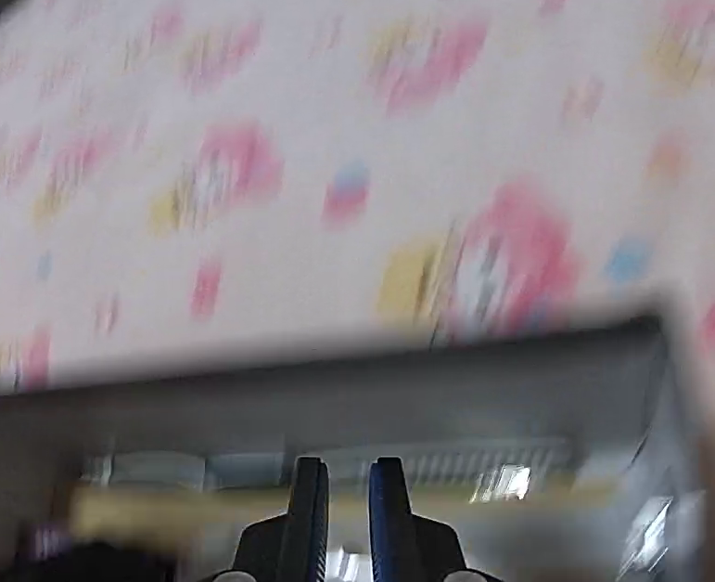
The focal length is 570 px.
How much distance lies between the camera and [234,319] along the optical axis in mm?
302

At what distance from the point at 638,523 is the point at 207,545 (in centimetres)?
17.0

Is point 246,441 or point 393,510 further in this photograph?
point 246,441

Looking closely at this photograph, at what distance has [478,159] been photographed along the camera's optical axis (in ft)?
0.95

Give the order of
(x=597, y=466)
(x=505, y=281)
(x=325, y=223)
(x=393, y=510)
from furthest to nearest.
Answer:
(x=325, y=223) → (x=505, y=281) → (x=597, y=466) → (x=393, y=510)

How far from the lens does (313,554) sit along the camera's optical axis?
90 mm

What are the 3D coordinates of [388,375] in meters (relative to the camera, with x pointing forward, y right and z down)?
(0.151, 0.008, 0.022)

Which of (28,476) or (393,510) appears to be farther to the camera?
(28,476)

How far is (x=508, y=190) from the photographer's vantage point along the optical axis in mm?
271

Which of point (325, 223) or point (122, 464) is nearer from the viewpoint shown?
point (122, 464)

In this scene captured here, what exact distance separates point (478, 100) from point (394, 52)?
0.09 meters

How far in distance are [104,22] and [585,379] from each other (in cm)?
74.1

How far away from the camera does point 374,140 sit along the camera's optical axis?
12.96 inches

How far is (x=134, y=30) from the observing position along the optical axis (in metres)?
0.58

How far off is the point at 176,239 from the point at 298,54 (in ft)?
0.57

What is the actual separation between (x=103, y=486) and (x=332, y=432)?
15.3 centimetres

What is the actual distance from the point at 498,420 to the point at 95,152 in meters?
0.44

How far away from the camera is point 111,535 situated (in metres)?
0.24

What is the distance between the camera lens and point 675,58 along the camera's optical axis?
0.27m

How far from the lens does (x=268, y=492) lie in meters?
0.22

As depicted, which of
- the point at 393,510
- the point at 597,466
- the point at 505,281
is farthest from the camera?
the point at 505,281

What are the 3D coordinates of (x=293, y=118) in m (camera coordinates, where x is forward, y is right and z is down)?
(0.369, -0.042, -0.116)

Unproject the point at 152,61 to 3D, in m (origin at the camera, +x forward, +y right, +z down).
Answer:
(0.513, -0.202, -0.231)
